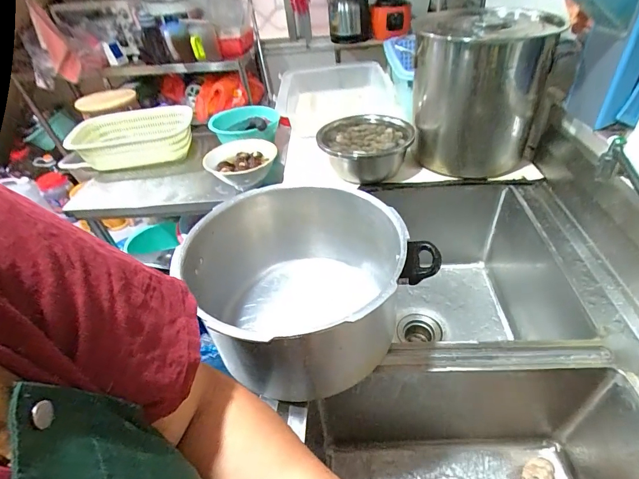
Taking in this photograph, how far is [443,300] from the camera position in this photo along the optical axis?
95.2 centimetres

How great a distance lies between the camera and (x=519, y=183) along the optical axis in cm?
85.0

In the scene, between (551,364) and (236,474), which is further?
(551,364)

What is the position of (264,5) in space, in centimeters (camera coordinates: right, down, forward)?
(-30.6, -135.1, 221.2)

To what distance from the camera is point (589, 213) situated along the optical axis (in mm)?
665

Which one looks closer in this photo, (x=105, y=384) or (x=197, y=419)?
(x=105, y=384)

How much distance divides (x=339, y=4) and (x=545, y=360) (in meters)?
1.89

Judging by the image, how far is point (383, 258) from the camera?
0.60 meters

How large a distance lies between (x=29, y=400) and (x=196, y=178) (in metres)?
1.00

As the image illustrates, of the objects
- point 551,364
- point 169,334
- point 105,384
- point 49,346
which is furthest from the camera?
point 551,364

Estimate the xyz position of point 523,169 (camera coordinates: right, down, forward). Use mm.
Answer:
(504, -171, 856)

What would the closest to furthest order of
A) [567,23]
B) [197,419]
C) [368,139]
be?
[197,419], [567,23], [368,139]

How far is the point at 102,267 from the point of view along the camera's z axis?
0.24 metres

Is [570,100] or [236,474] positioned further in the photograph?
[570,100]

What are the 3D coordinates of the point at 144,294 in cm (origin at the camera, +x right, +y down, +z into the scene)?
(-12.6, 4.1, 27.1)

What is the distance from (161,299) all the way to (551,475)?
67.3 centimetres

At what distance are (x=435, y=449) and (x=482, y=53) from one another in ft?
2.56

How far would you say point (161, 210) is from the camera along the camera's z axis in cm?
110.4

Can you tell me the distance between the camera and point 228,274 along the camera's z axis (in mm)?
660

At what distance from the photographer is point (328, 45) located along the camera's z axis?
208.3 cm

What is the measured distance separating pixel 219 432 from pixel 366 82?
4.485ft

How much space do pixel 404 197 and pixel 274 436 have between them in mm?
692

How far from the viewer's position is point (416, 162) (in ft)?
2.96
